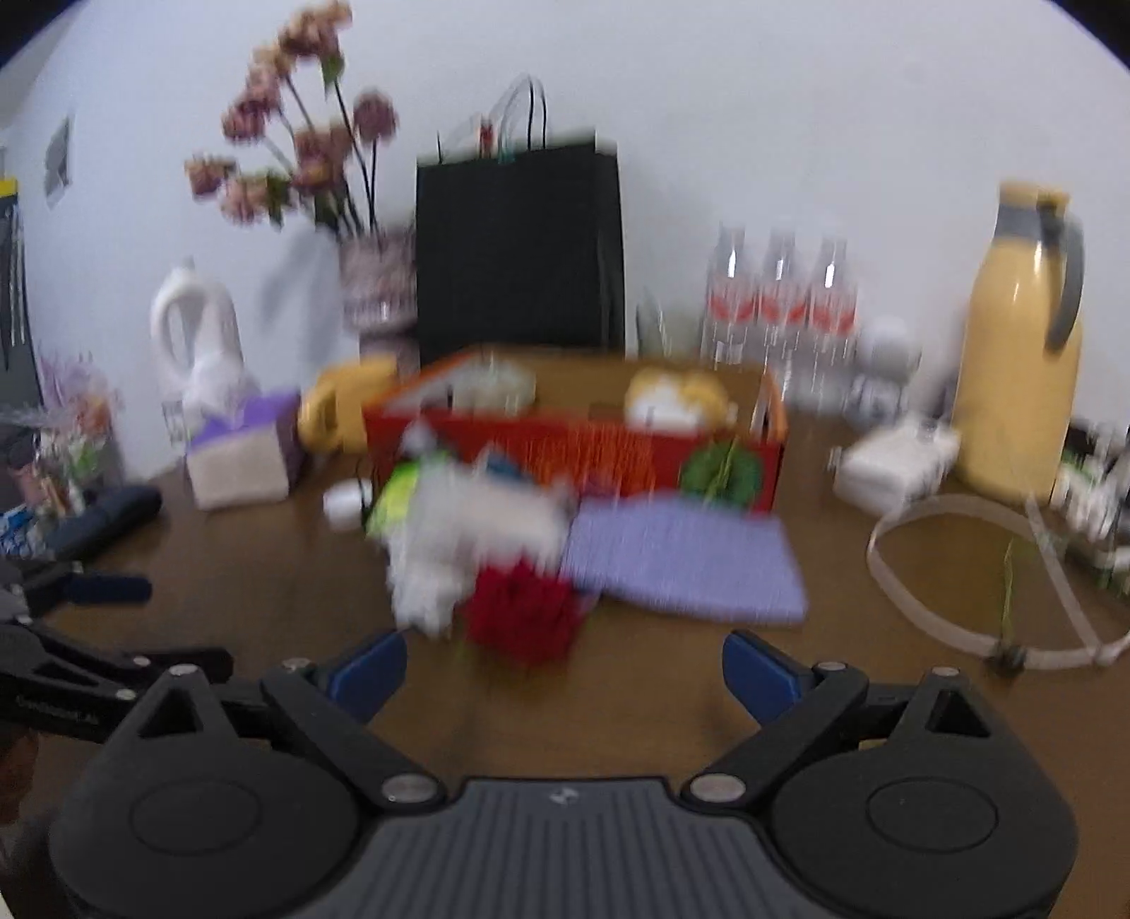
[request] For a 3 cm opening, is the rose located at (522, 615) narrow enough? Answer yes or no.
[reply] no
